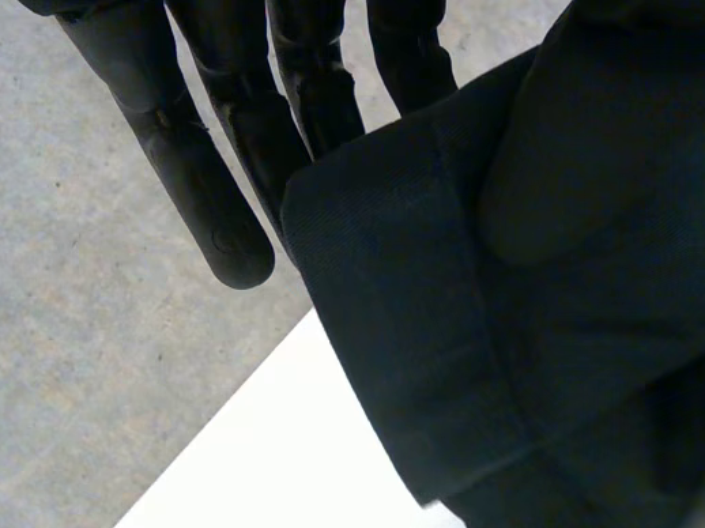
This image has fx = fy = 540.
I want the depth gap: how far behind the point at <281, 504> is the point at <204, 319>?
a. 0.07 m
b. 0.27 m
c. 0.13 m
b
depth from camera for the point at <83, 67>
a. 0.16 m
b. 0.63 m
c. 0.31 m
b
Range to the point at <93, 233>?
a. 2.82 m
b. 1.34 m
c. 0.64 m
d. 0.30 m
c
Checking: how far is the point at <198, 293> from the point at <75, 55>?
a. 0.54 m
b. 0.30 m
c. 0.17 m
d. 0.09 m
b
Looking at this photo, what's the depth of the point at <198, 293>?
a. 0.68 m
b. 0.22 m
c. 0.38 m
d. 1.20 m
a
